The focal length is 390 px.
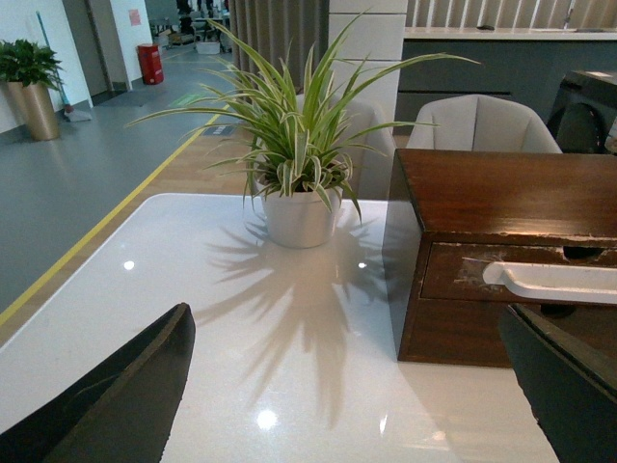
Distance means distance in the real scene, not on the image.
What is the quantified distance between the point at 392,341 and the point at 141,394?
0.507 metres

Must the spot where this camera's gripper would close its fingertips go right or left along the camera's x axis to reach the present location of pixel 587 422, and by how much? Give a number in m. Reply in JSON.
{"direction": "right", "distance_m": 0.046}

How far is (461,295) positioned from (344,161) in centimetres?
33.9

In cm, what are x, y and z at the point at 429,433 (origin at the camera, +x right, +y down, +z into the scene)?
(13.6, 22.0, 42.8)

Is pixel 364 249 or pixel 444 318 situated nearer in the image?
pixel 444 318

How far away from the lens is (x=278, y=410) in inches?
17.79

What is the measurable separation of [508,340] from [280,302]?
20.97 inches

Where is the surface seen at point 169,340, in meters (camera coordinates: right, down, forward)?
(-0.031, 0.023, 0.085)

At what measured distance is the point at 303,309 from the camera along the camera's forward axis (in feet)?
1.982

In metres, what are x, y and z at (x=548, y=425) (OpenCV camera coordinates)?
(0.053, 0.042, 0.085)

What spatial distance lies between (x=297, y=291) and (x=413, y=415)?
0.265 meters

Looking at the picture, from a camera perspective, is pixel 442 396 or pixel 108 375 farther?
pixel 442 396

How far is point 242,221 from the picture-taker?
835 mm

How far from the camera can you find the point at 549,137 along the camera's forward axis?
1.075 metres

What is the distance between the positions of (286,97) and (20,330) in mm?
543

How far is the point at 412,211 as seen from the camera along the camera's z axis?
1.497 feet

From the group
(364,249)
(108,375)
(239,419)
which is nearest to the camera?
(108,375)

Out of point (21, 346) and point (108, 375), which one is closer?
point (108, 375)

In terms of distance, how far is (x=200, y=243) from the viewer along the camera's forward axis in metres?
0.760

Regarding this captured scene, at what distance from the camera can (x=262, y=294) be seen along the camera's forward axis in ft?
2.070

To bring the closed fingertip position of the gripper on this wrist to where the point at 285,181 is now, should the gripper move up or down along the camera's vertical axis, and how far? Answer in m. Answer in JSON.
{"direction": "up", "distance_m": 0.105}

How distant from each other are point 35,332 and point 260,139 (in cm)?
46.6

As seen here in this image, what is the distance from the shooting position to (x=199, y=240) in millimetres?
770

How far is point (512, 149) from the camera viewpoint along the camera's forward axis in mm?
1137

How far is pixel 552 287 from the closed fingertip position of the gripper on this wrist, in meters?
0.372

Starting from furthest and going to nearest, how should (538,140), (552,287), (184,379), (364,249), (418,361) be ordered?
1. (538,140)
2. (364,249)
3. (418,361)
4. (552,287)
5. (184,379)

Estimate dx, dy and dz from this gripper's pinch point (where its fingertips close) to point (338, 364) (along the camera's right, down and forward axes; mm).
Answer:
(32, 148, 409)
